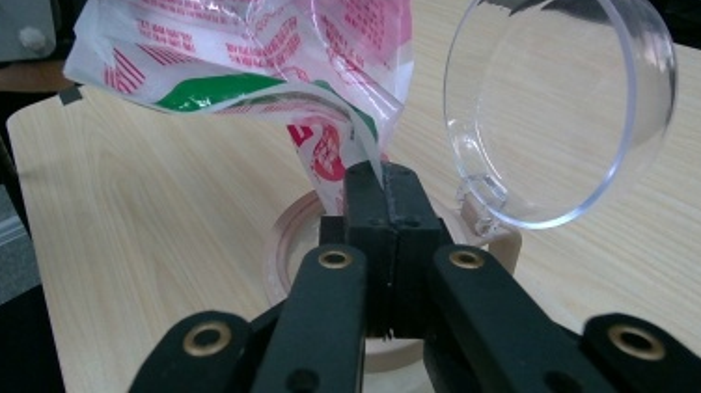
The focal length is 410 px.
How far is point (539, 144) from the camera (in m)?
0.154
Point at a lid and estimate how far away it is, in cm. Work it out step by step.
Location: (562, 66)
Edges: (444, 95), (673, 95)
Size in pixels = 673 − 444 = 229 px
Physical size ≈ 7.6 cm
Distance = focal length × physical size / size in pixels = 410 × 7.6 / 229 = 13.6 cm
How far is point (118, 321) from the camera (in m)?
0.245
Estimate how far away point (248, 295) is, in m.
0.250
